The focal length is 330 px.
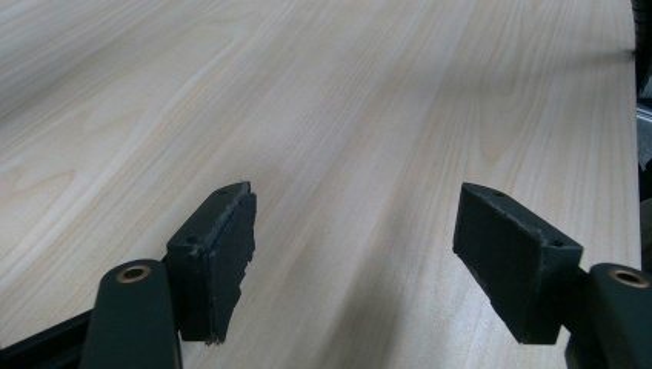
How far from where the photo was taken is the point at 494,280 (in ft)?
0.269

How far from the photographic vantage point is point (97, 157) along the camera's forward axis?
153mm

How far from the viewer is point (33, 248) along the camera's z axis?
0.130m

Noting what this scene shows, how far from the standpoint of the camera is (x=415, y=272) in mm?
132

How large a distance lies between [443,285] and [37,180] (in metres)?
0.178

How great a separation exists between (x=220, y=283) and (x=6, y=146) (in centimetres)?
15.4

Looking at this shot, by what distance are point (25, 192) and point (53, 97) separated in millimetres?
58

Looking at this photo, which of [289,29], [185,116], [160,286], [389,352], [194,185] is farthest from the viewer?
[289,29]

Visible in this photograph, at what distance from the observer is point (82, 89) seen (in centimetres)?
17.5

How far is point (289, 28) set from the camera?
0.691ft

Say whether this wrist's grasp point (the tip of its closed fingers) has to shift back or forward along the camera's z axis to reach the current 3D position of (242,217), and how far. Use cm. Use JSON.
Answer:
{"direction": "back", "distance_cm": 2.5}

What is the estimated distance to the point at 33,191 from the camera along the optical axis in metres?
0.143

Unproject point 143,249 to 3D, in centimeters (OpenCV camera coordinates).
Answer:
(-7.3, 2.6, 13.2)

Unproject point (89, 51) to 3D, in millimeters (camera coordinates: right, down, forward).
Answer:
(-136, -77, 191)

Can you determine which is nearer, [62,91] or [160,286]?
[160,286]

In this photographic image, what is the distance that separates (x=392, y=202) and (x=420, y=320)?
0.164ft

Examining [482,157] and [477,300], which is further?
[482,157]

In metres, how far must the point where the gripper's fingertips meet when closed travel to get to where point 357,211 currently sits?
0.033

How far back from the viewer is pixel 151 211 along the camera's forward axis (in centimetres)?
14.1

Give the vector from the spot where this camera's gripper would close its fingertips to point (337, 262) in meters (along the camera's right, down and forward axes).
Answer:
(-0.005, 0.023, 0.020)

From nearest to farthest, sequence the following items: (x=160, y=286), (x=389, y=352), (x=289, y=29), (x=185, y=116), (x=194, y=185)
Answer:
(x=160, y=286) < (x=389, y=352) < (x=194, y=185) < (x=185, y=116) < (x=289, y=29)

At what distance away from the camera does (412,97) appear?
18.4cm

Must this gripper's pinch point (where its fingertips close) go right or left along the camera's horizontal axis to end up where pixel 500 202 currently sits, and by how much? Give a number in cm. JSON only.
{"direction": "right", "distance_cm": 3.4}

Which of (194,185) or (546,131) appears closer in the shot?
(194,185)

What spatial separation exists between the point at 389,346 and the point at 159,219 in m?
0.104

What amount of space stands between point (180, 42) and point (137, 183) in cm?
9.9

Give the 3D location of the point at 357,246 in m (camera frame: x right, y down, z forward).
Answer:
(0.013, 0.025, 0.137)
